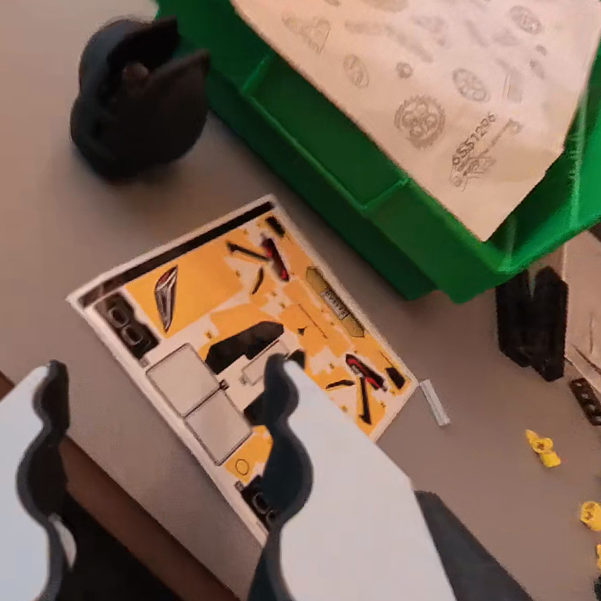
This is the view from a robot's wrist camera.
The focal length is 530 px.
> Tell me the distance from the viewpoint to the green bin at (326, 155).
26.2 cm
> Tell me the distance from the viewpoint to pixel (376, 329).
28.0 cm
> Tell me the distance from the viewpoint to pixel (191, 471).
16.7 cm
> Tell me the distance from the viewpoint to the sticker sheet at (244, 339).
21.8 cm
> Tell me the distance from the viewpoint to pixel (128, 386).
16.9 cm
